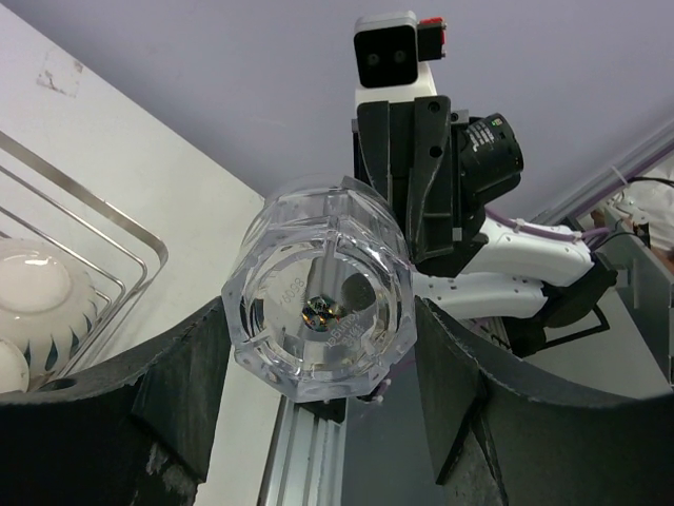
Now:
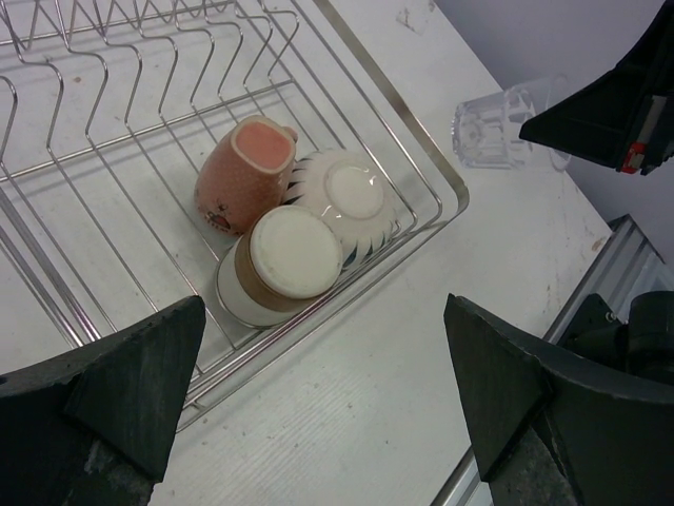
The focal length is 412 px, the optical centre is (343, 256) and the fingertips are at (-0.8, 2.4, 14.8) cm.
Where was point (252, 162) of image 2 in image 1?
out of view
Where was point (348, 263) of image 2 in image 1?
[50, 364]
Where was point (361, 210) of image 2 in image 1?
[44, 300]
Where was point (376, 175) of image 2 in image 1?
[53, 256]
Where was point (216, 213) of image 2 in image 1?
out of view
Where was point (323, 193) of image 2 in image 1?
out of view
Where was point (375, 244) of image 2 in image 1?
[78, 330]
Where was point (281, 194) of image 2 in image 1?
out of view
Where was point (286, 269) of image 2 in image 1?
out of view
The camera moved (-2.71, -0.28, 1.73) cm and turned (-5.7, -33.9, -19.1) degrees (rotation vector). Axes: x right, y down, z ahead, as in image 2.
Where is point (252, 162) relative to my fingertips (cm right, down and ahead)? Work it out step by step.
Match in image 1: out of view, so can't triangulate
Depth ≈ 27.0 cm
Right of the camera = (x − centre x) × depth ÷ focal length = (252 − 343) × 27.0 ÷ 412 = -6.0 cm
Down from the camera = (y − centre y) × depth ÷ focal length = (162 − 256) × 27.0 ÷ 412 = -6.2 cm
From the fingertips = (right, down, depth) − fingertips = (-6.0, -6.2, 27.0) − (-0.8, 2.4, 14.8) = (-5.2, -8.6, 12.2) cm
Is that point where the fingertips would close? no
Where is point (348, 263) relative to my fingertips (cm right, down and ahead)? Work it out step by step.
Match in image 1: (50, 364)
Lens distortion: too large to triangulate
Depth ≈ 34.5 cm
Right of the camera = (x − centre x) × depth ÷ focal length = (348 − 343) × 34.5 ÷ 412 = 0.4 cm
Down from the camera = (y − centre y) × depth ÷ focal length = (263 − 256) × 34.5 ÷ 412 = 0.6 cm
From the fingertips = (right, down, depth) − fingertips = (0.4, 0.6, 34.5) − (-0.8, 2.4, 14.8) = (1.2, -1.8, 19.7) cm
Is that point where the fingertips would close? no
